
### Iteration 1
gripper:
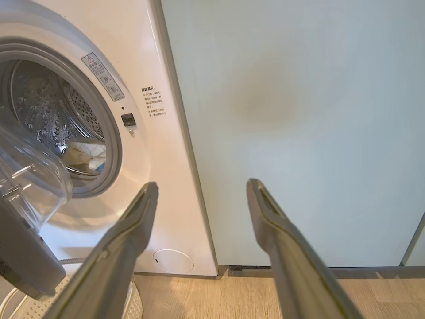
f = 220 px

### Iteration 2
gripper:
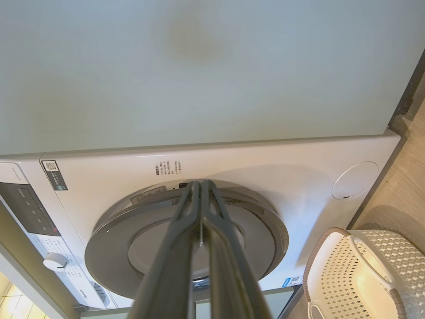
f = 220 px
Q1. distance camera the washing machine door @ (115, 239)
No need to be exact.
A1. 16 inches

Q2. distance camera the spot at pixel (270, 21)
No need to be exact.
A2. 11 inches

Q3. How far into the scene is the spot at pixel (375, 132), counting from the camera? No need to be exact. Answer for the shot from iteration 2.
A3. 17 inches

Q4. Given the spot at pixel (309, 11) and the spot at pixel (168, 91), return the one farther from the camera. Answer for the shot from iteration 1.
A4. the spot at pixel (168, 91)

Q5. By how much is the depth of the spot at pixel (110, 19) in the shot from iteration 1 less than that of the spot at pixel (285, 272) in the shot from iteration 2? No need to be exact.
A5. 16 inches

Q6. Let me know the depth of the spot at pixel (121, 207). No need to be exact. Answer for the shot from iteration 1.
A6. 20 inches

